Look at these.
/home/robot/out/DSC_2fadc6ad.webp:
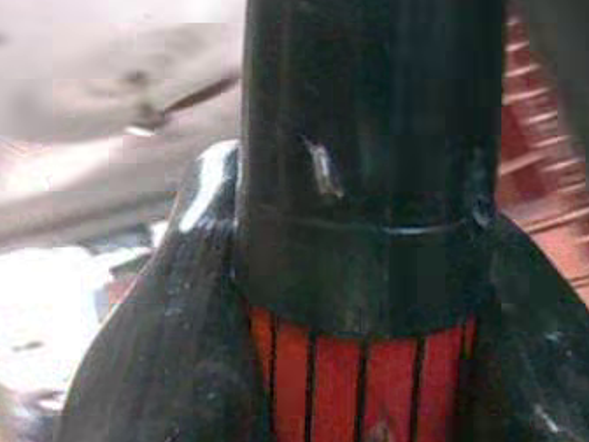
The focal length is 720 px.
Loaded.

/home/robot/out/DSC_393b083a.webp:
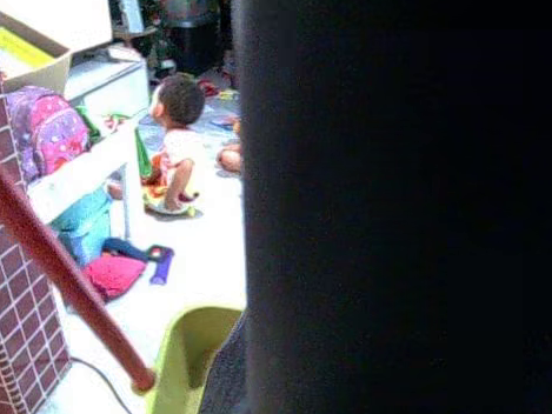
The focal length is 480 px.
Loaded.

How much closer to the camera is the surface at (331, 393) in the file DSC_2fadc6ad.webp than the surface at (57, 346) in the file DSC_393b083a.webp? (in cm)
96.8 centimeters
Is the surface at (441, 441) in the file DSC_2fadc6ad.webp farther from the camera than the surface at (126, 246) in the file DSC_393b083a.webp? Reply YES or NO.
NO
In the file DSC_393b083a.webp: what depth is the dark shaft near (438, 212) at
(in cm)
5.9 centimeters
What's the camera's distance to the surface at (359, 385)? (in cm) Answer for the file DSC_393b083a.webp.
6.3 centimeters
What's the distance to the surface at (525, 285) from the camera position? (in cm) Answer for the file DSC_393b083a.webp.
5.8 centimeters
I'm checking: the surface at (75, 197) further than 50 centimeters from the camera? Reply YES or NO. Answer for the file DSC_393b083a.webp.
YES
